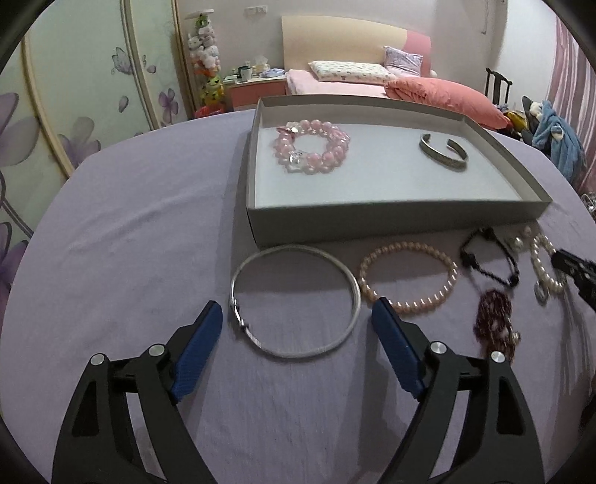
**In this picture, how far from the camera is the point at [267, 69]?**
1530 millimetres

**So how far away from us is the point at [190, 359] in this picture?**
72 millimetres

**the depth at the point at [462, 309]?**
114 millimetres

**Along the viewing direction, how far away is the point at [186, 67]?**
1392 millimetres

**what depth is the point at [218, 236] at**
154 millimetres

**Range to the point at [127, 188]?**
198 millimetres

**If I drew a straight line from the point at [267, 69] to the point at [190, 359], how long would it be?**
2104 millimetres

